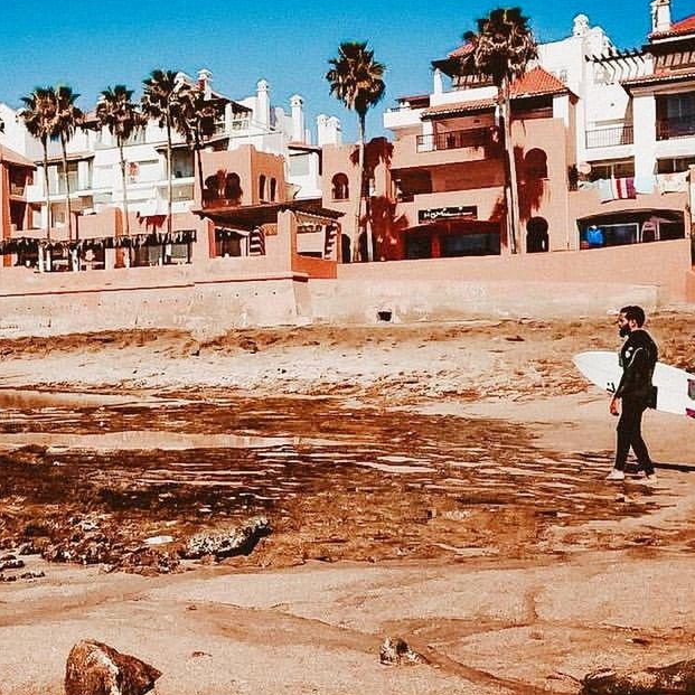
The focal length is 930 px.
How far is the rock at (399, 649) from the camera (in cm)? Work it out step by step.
Edges: (379, 659), (424, 659)
True size ≈ 23.1 cm
Size in pixels = 424 − 379 = 45 px
Distance from the camera = focal length × true size / size in pixels = 930 × 23.1 / 45 = 477.4 cm
